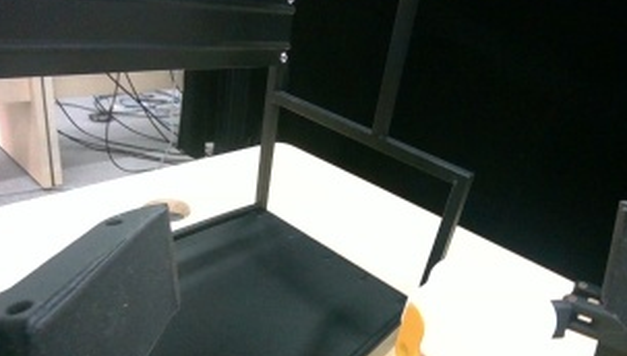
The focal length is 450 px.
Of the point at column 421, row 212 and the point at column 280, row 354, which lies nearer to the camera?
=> From the camera's viewpoint, the closer of the point at column 421, row 212 and the point at column 280, row 354 is the point at column 280, row 354.
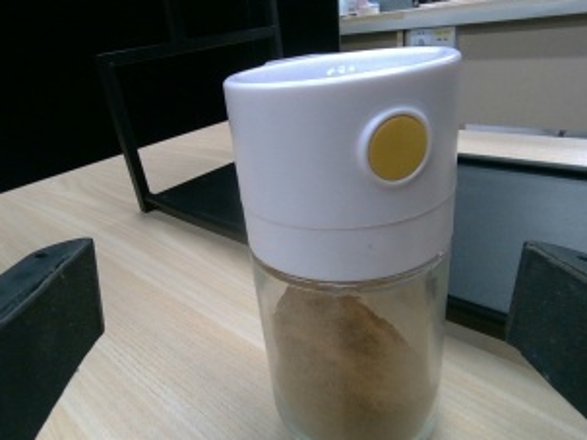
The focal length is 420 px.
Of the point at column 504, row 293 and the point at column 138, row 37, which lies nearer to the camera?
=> From the camera's viewpoint, the closer of the point at column 504, row 293 and the point at column 138, row 37 is the point at column 504, row 293.
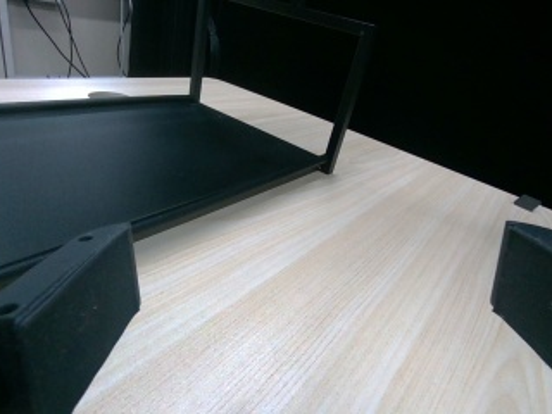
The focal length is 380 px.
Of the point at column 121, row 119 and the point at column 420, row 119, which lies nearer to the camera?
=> From the camera's viewpoint, the closer of the point at column 121, row 119 and the point at column 420, row 119 is the point at column 121, row 119.
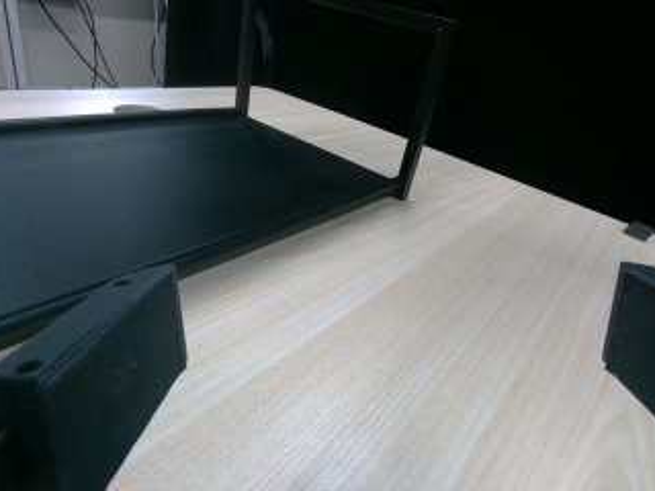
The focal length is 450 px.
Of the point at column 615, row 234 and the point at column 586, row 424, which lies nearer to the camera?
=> From the camera's viewpoint, the closer of the point at column 615, row 234 and the point at column 586, row 424 is the point at column 586, row 424.
